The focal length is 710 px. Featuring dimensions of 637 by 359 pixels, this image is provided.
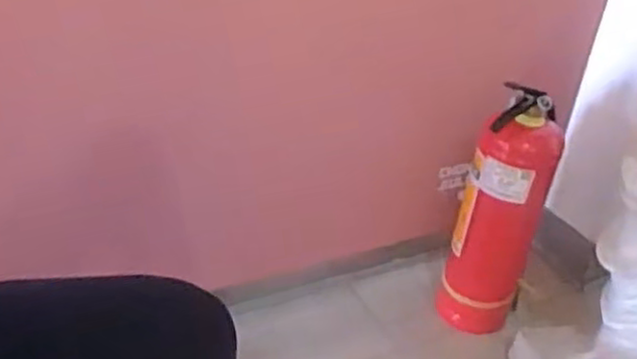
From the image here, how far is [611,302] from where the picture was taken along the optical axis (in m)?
1.075

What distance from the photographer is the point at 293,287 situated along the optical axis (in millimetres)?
1311

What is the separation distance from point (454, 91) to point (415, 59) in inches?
3.76

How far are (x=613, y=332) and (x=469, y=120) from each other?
421 mm

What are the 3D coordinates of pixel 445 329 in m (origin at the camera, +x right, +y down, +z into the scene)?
(0.227, 0.267, 1.262)

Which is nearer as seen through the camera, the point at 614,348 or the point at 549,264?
the point at 614,348

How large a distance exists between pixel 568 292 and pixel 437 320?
304 millimetres

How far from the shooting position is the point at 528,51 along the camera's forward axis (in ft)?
3.855

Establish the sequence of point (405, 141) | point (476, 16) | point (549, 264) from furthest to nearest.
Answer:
point (549, 264) → point (405, 141) → point (476, 16)

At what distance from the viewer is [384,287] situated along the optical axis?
135.0 centimetres

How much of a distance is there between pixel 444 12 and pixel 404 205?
14.71 inches

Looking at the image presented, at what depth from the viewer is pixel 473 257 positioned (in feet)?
3.965

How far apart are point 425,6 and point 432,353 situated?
1.909ft

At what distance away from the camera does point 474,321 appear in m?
1.258

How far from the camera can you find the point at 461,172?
4.295 feet

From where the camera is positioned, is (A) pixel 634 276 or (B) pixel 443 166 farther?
(B) pixel 443 166

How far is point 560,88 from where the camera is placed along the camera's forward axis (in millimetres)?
1244

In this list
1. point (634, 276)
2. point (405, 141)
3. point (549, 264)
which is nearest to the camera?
point (634, 276)

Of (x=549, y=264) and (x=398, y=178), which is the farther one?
(x=549, y=264)

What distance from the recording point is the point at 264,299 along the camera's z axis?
4.219 ft

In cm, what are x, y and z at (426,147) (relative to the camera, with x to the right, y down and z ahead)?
(19.6, -5.7, 128.1)

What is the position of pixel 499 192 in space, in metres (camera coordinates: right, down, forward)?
(0.286, 0.020, 1.120)

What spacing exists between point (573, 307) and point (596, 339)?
199 millimetres
